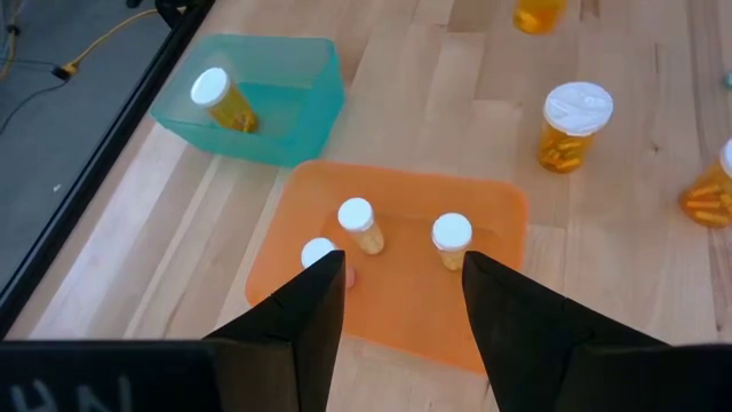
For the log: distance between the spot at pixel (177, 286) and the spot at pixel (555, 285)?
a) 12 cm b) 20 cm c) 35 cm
c)

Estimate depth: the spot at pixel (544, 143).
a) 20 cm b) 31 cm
b)

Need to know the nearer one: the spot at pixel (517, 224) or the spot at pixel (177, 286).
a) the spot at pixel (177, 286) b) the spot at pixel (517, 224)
b)

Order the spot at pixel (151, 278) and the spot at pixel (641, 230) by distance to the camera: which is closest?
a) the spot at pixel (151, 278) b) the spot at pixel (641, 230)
b)

